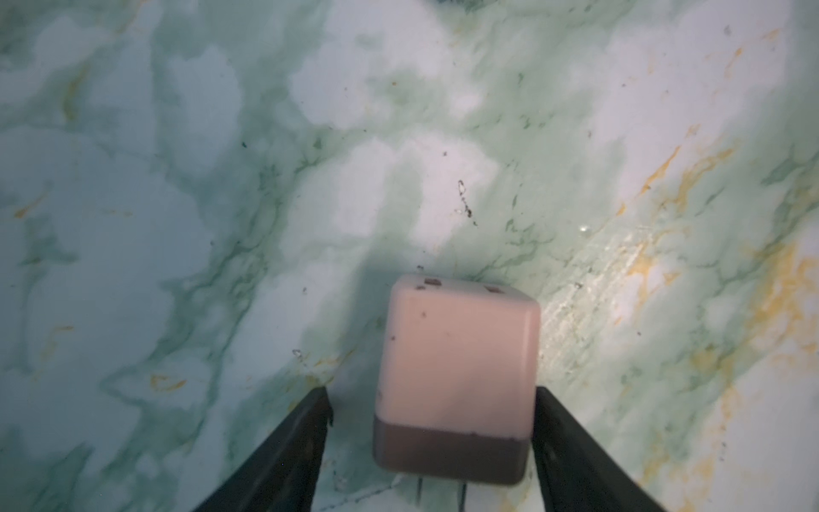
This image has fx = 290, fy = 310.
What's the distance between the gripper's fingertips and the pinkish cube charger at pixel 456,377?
Approximately 1.3 inches.
